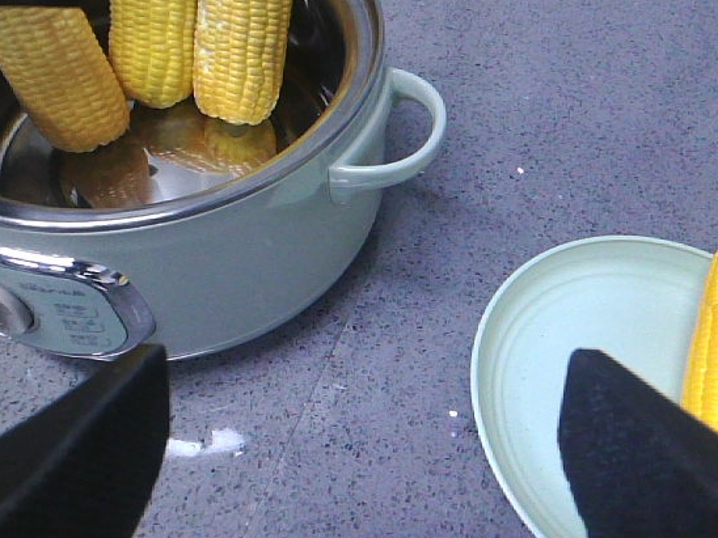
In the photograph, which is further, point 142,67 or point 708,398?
point 142,67

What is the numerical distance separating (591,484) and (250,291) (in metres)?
0.210

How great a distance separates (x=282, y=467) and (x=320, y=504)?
0.026 m

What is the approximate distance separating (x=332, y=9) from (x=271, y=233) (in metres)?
0.140

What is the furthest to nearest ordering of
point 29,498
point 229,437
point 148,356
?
point 229,437
point 148,356
point 29,498

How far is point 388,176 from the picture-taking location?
27.6 cm

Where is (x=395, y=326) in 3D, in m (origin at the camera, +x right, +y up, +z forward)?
(0.021, -0.033, 0.373)

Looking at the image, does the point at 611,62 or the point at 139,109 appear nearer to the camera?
the point at 139,109

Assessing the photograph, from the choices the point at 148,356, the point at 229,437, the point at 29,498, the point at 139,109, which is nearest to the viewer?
the point at 29,498

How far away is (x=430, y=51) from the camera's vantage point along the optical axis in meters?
0.505

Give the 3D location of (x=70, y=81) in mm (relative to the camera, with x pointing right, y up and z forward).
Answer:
(-147, 96, 332)

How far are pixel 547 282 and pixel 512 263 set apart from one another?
0.114 ft

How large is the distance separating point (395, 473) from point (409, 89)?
7.42 inches

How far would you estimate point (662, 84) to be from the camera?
1.612ft

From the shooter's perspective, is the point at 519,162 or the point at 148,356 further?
the point at 519,162

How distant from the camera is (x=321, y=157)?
0.267 meters

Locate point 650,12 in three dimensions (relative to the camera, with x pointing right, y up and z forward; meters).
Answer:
(0.248, 0.219, 0.540)

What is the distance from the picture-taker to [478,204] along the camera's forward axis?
423 millimetres

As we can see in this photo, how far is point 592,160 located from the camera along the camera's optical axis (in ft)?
1.464

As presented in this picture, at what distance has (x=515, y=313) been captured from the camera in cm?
35.8

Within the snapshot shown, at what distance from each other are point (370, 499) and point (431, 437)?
0.143ft

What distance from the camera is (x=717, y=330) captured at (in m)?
0.320

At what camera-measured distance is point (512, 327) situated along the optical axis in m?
0.356
